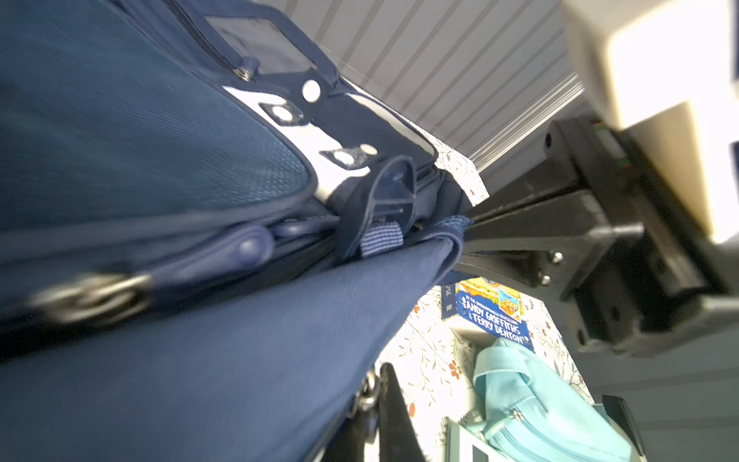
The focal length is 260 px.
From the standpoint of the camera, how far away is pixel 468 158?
0.774m

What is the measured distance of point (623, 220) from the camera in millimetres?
99

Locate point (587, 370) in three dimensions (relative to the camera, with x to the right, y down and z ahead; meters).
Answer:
(0.440, 0.264, 0.520)

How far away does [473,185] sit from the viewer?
0.623 meters

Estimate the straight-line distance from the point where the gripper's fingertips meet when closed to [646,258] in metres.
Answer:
0.116

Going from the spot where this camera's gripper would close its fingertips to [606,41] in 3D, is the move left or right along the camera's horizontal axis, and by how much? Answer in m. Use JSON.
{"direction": "right", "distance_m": 0.056}

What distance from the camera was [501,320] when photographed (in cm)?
33.3

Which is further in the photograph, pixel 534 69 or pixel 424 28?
pixel 534 69

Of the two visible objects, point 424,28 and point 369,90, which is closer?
point 424,28

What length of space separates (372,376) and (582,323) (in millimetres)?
114

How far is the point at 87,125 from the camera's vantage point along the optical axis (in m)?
0.079

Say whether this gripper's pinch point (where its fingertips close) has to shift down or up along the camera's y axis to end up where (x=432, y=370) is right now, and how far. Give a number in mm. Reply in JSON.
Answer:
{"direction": "down", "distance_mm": 81}

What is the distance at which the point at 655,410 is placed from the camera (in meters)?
0.446

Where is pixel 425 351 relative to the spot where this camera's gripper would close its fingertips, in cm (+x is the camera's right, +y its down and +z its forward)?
(5.9, 6.5, 17.2)

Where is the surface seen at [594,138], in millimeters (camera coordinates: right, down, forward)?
(106, -40, 122)

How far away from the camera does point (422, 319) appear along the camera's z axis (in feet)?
0.943

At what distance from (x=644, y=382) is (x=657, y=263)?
58.3 centimetres

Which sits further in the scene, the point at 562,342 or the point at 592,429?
the point at 562,342

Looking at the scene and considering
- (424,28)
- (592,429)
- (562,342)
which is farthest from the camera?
(562,342)

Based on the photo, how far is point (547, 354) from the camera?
1.428 feet

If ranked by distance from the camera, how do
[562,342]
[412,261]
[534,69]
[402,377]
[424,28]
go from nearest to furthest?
[412,261]
[402,377]
[424,28]
[562,342]
[534,69]

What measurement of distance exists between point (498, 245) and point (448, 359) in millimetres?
201

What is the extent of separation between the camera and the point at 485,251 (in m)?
0.150

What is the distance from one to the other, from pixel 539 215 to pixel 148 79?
0.181 m

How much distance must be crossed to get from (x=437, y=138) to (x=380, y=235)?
25.94 inches

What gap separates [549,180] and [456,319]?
0.212 m

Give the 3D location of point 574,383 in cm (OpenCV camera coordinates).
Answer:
(35.5, 24.7, 44.6)
